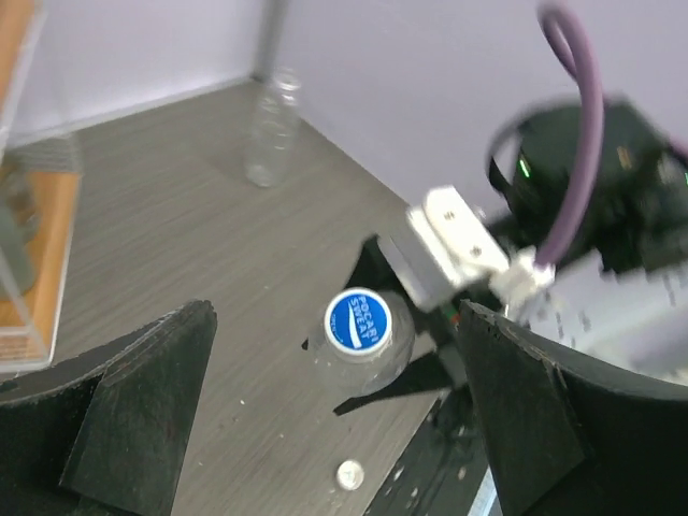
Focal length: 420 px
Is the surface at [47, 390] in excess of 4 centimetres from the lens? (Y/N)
Y.

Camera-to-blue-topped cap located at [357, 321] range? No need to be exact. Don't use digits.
Eighteen centimetres.

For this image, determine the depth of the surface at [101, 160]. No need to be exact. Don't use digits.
Sixty-six centimetres.

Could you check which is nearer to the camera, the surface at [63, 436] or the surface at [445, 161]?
The surface at [63, 436].

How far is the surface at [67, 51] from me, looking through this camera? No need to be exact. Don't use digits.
Sixty-two centimetres.

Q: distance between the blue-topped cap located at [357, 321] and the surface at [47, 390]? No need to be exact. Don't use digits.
Twelve centimetres.

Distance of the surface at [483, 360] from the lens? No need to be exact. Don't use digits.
Twelve centimetres.

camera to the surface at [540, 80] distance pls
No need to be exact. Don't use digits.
Sixty-five centimetres.

